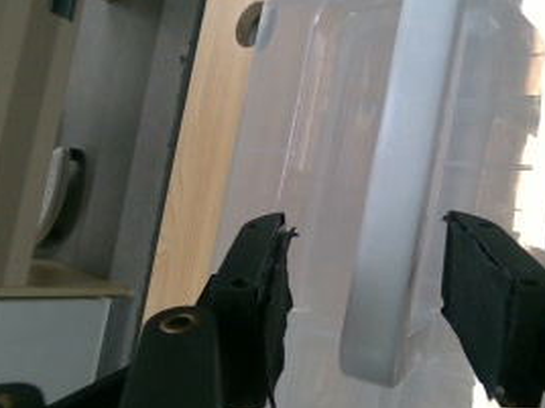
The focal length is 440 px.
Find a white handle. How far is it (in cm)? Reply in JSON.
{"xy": [393, 193], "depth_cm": 9.3}
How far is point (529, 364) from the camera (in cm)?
7.5
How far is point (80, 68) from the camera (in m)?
1.885
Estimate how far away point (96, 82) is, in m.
1.790
